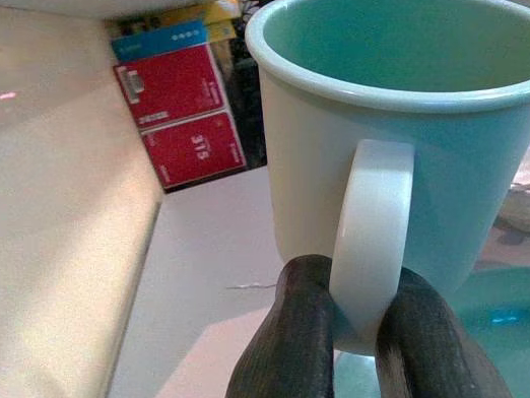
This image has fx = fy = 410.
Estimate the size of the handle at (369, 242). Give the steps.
Actual size ≈ 4.3 cm
Endpoints: (353, 351), (385, 142)
Size in pixels = sqrt((385 - 353)^2 + (351 - 142)^2) = 211 px
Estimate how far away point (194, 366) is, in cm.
31.4
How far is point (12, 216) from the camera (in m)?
0.275
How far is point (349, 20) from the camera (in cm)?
13.3
